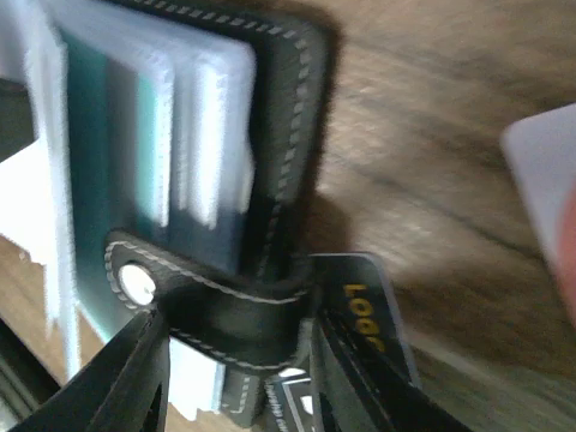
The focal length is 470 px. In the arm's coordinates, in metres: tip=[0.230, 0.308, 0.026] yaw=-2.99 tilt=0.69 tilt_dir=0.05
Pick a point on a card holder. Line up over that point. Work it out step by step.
Card holder: at (292, 48)
Going straight down, the gripper lands at: (240, 338)
Error right in the image: about 0.005 m
Error up in the image: about 0.057 m
Image right, in the arm's axes = (cos(yaw), sin(yaw)) = (cos(-2.99), sin(-2.99)) = (-0.989, -0.151)
Image up, in the arm's axes = (-sin(yaw), cos(yaw)) = (0.151, -0.989)
Move = error right * image right + error up * image up = 0.005 * (-0.989, -0.151) + 0.057 * (0.151, -0.989) = (0.004, -0.057) m
New position = tip + move = (0.230, 0.308) + (0.004, -0.057) = (0.234, 0.251) m
Distance to move = sqrt(0.004^2 + (-0.057)^2) = 0.057 m
Lined up to begin with (within 0.02 m)? 0.057 >= 0.02, so no
